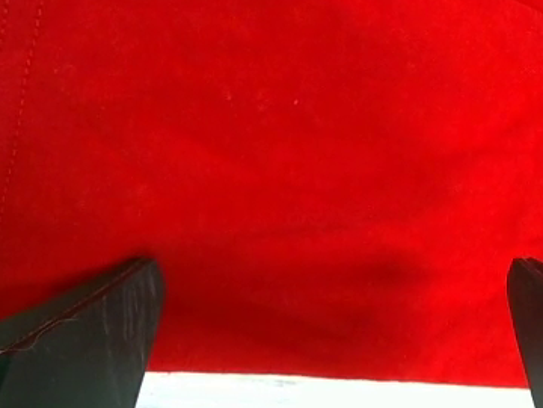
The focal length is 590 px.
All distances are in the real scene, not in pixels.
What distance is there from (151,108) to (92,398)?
69 millimetres

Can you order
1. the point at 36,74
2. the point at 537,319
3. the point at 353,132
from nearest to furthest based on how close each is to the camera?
the point at 537,319, the point at 36,74, the point at 353,132

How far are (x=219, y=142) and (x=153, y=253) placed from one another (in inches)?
1.30

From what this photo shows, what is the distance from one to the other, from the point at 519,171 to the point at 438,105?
1.46 inches

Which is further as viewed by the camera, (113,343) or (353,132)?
(353,132)

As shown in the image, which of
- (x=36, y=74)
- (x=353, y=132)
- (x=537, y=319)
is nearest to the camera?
(x=537, y=319)

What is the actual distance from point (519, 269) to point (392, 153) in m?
0.050

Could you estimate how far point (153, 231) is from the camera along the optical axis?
0.156 m

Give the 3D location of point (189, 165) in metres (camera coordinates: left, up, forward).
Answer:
(0.020, 0.010, 0.155)

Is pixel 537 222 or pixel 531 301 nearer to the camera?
pixel 531 301

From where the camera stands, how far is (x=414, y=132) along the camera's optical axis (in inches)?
6.63

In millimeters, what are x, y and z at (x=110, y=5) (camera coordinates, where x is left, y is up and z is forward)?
(37, 46, 144)

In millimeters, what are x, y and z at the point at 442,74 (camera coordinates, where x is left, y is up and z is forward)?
(-50, 38, 168)

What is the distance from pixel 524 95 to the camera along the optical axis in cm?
17.5

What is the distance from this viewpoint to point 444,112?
0.170 metres

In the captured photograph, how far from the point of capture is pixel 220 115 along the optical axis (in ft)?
0.507

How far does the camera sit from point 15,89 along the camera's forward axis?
0.469ft

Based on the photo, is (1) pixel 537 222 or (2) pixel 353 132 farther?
(1) pixel 537 222

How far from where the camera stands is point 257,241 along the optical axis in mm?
163

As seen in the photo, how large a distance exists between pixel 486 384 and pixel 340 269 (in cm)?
7.0

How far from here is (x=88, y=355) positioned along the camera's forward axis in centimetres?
11.7

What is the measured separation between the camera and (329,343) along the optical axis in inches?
6.83

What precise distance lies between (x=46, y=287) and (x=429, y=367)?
0.114m
